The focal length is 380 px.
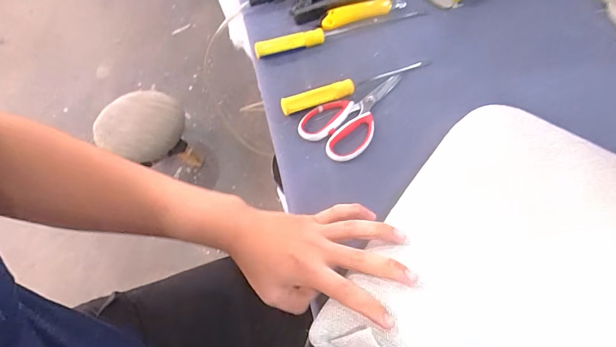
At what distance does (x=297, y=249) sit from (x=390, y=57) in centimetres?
38.9

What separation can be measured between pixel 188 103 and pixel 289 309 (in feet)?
5.029

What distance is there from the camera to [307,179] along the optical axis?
0.547m

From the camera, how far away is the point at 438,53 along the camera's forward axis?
2.089 feet

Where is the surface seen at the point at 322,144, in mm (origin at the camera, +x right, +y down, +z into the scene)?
(20, -42, 548)

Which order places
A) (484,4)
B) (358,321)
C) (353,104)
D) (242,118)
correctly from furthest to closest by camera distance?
1. (242,118)
2. (484,4)
3. (353,104)
4. (358,321)

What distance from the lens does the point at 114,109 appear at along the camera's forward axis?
1.435 meters

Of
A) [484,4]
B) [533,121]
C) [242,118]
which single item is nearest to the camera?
[533,121]

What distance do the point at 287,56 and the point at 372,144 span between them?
0.222 m

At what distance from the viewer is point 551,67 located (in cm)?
62.0

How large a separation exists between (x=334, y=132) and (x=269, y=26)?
0.299 meters

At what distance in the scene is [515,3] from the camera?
0.684m

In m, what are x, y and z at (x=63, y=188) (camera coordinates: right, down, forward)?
(-0.242, 0.015, 0.379)

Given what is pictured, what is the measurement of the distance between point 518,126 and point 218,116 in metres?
1.418

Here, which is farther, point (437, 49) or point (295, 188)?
point (437, 49)

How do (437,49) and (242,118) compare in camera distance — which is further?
(242,118)

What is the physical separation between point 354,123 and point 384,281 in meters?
0.259

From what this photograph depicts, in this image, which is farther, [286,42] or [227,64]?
[227,64]

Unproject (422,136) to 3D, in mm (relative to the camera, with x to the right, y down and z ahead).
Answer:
(171, -55, 571)

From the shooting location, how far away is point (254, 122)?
1.668 m

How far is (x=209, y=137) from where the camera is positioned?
156.6cm

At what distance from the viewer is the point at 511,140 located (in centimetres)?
46.4

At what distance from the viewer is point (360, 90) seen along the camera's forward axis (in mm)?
601
